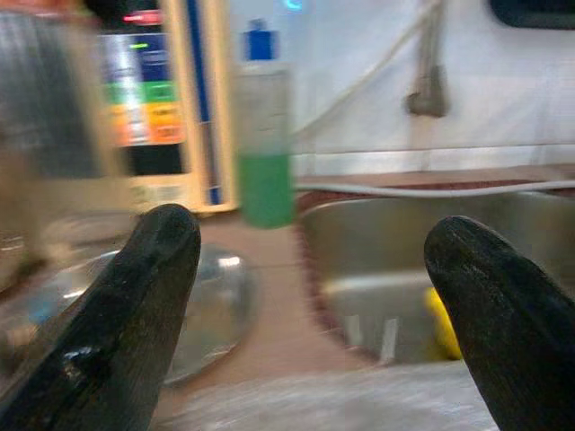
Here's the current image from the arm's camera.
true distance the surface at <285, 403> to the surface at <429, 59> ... 496mm
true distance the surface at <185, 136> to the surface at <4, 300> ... 204mm
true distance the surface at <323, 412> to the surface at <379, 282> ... 381mm
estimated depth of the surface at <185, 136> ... 360mm
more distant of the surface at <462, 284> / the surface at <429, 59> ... The surface at <429, 59>
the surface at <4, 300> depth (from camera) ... 282mm
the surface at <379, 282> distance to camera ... 541mm
